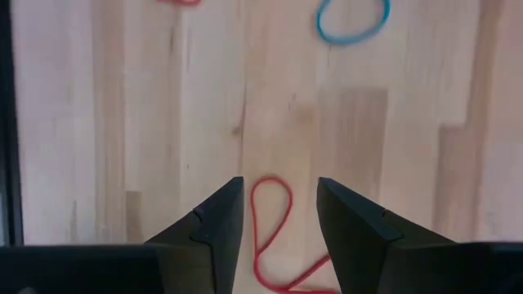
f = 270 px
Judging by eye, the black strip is 21.9 centimetres from the camera.
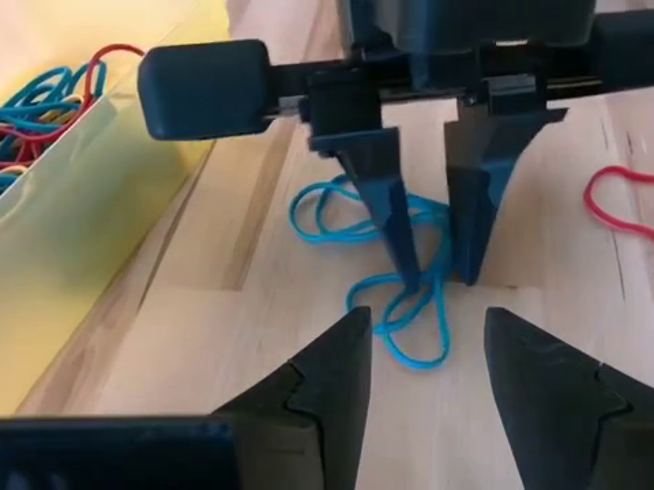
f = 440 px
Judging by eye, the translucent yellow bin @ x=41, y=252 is 16.2 centimetres from the camera.
